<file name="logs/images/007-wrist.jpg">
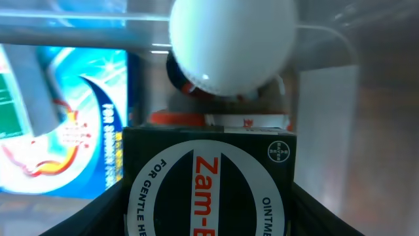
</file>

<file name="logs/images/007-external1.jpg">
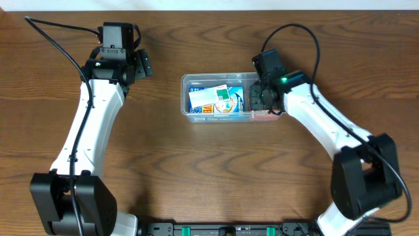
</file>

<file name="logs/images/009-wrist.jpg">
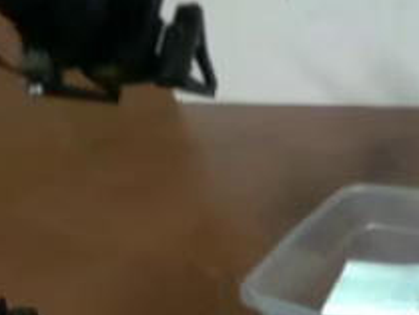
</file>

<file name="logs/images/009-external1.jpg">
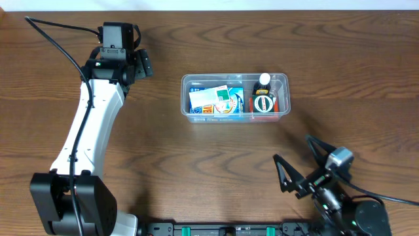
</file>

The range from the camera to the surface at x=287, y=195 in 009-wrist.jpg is 716 millimetres.
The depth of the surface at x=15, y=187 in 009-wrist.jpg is 1075 millimetres.
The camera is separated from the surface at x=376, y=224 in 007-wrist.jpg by 179 millimetres.
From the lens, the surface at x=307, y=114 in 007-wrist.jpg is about 168 millimetres away.
